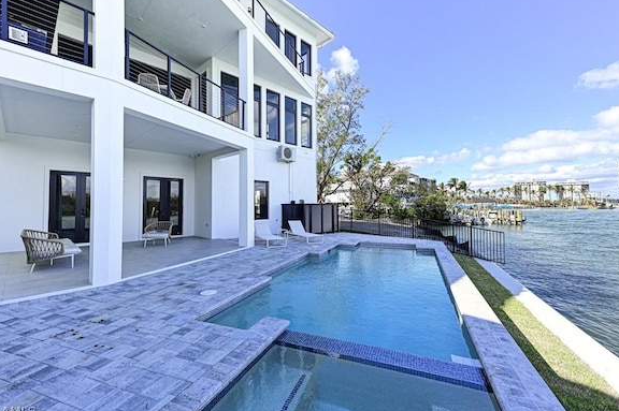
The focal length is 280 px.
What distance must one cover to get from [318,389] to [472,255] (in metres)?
10.6

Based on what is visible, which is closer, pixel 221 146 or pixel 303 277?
pixel 303 277

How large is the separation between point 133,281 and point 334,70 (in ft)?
66.5

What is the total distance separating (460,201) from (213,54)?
33987mm

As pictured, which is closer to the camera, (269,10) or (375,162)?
(269,10)

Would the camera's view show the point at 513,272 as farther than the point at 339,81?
No

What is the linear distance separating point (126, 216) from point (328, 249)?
7.22 meters

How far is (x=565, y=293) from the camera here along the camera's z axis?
8.84m

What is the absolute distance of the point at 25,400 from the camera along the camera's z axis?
2192 mm

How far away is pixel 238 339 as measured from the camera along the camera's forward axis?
3.30 meters

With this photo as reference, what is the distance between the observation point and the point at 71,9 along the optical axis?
725 centimetres

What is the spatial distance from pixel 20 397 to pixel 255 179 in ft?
32.8

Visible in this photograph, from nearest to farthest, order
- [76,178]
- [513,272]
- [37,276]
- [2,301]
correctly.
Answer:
[2,301], [37,276], [76,178], [513,272]

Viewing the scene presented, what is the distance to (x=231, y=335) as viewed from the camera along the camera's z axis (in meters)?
3.41

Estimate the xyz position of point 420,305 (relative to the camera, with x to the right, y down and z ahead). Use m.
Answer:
(2.08, 1.87, 5.28)

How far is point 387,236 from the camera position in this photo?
1361cm

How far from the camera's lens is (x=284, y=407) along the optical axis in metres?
2.51

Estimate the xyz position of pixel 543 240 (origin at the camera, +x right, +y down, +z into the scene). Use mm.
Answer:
(17815, 2657, 21376)

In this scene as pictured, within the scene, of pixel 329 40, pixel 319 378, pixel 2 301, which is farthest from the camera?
pixel 329 40

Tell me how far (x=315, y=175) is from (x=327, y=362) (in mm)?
12128

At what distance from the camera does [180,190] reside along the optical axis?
36.8 ft

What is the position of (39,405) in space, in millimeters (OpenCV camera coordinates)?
(-2085, 1534, 2149)

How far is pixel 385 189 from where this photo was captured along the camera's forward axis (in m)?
21.6
